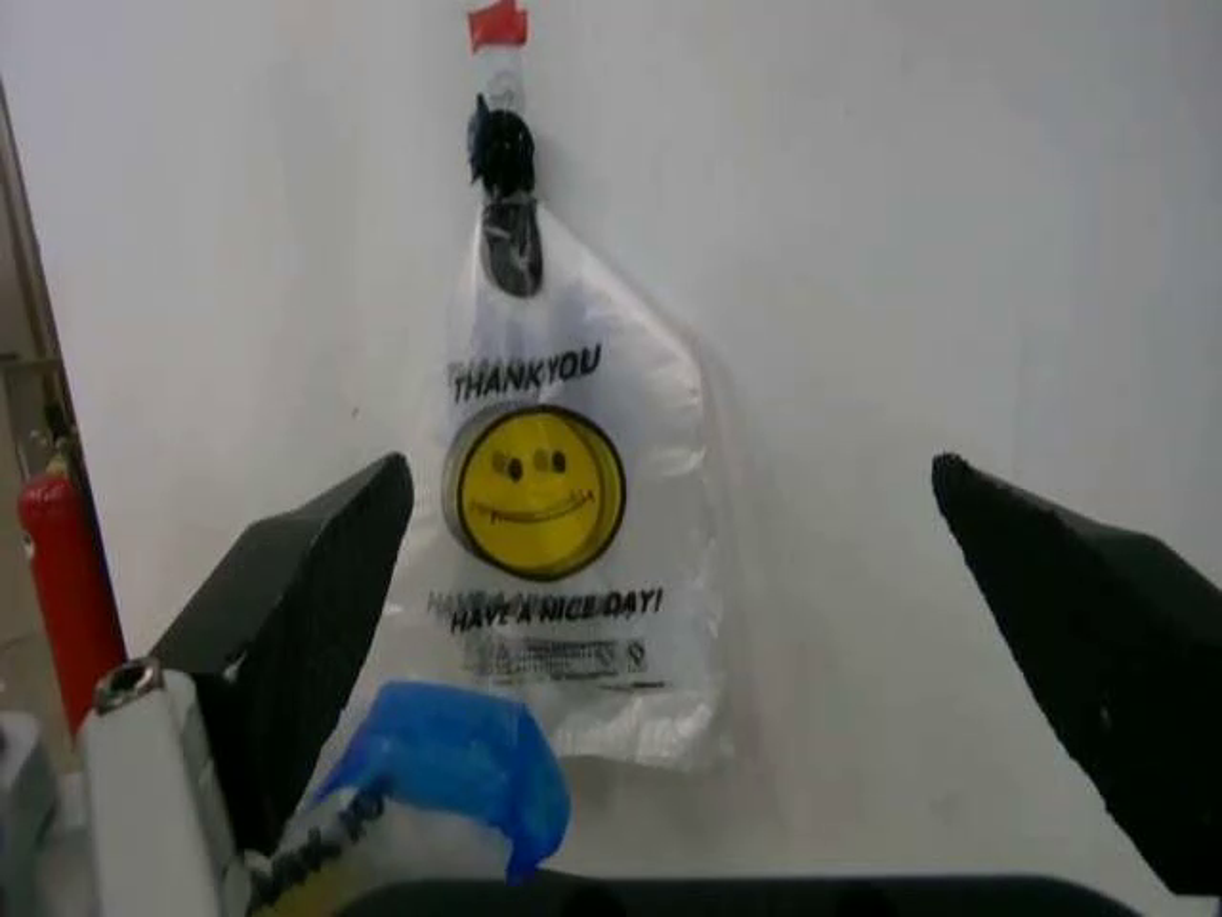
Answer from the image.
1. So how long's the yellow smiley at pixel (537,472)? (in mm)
165 millimeters
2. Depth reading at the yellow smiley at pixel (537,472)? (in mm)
554 millimeters
